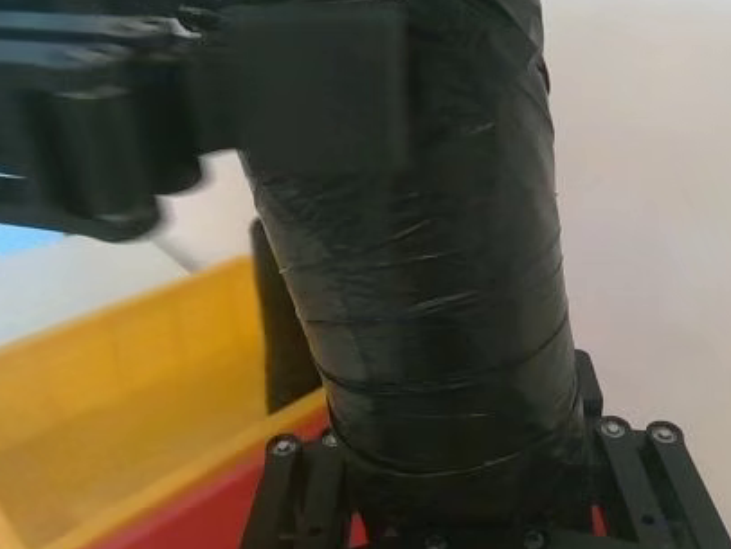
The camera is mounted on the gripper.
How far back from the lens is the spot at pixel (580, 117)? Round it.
I'd say 31cm.
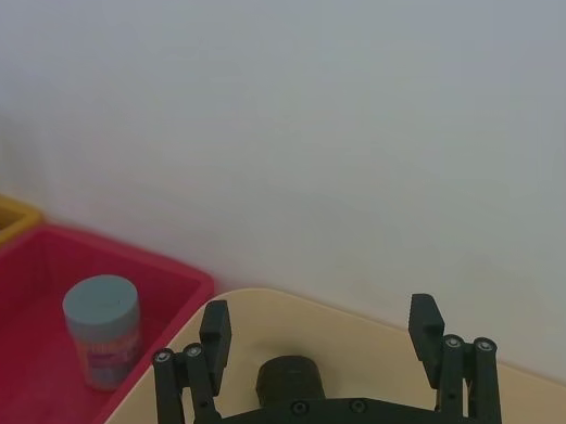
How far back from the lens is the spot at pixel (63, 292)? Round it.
I'd say 41cm.
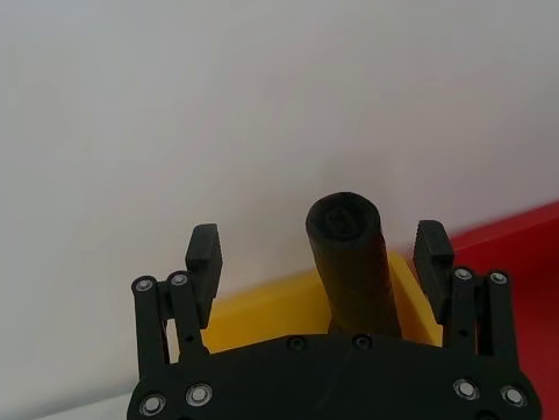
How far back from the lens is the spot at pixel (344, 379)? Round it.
I'd say 11cm.
